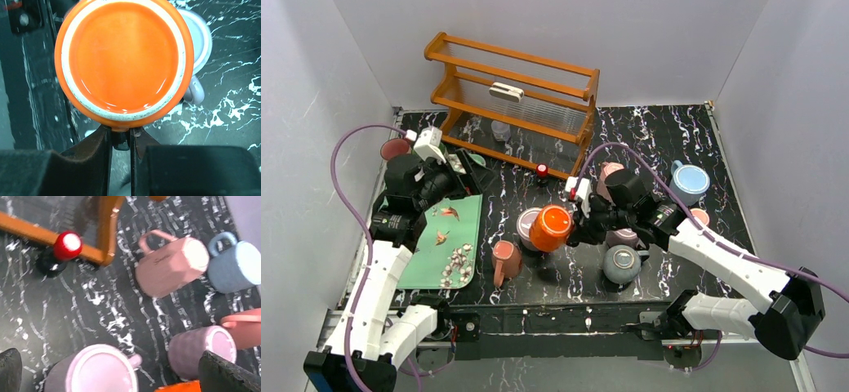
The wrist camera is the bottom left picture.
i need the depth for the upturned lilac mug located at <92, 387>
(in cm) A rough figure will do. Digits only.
33
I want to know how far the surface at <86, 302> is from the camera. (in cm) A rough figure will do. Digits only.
47
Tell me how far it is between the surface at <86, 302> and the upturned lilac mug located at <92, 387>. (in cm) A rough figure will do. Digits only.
17
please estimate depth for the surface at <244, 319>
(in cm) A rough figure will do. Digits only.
62
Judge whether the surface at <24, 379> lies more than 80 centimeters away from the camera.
No
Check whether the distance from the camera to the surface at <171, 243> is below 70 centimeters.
Yes
